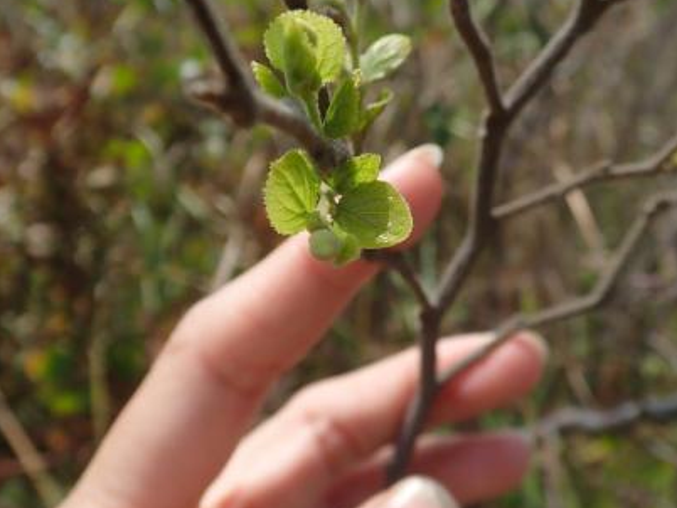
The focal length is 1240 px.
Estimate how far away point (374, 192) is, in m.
0.234
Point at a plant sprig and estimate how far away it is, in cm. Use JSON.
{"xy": [349, 118], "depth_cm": 23.6}
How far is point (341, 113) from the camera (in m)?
0.236
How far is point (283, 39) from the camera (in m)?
0.227
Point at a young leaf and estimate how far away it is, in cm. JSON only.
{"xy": [292, 192], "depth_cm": 23.4}
